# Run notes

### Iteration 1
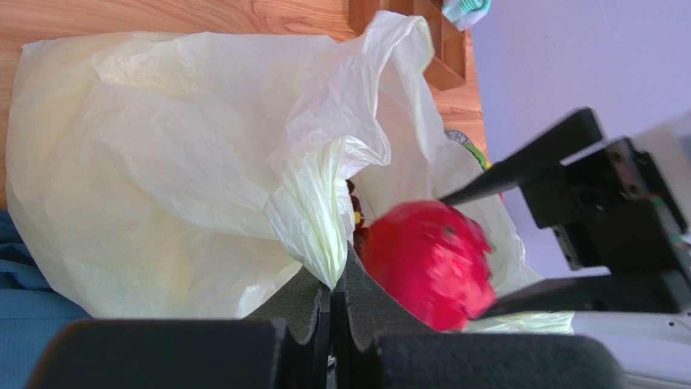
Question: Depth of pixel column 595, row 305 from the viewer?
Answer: 23.1 cm.


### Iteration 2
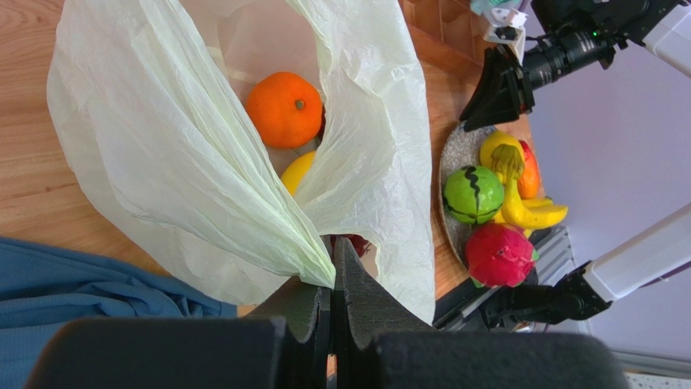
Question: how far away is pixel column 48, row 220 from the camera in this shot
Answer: 27.7 cm.

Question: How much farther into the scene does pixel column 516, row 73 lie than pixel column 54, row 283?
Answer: 27.5 cm.

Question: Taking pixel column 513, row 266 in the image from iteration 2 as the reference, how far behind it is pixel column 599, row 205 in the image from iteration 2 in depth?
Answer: 28.1 cm.

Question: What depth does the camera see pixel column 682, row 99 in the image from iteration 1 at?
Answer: 69.3 cm.

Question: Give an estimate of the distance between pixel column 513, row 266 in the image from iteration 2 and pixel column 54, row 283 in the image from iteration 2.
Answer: 50.7 cm.

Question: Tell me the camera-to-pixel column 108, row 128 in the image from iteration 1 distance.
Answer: 21.1 cm.

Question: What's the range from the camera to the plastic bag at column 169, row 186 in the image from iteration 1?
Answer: 20.7 cm.

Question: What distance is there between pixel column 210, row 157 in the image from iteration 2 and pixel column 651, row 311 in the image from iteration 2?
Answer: 99.3 cm.

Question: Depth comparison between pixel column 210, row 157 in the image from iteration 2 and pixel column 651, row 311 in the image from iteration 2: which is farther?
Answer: Pixel column 651, row 311 in the image from iteration 2.

